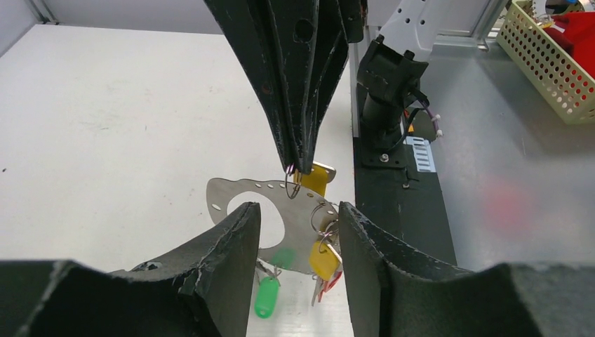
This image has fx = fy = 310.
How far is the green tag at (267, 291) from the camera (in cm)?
34.0
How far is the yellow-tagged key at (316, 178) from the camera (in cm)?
18.8
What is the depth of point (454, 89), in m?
0.59
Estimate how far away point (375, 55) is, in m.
0.41
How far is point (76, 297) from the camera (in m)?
0.03
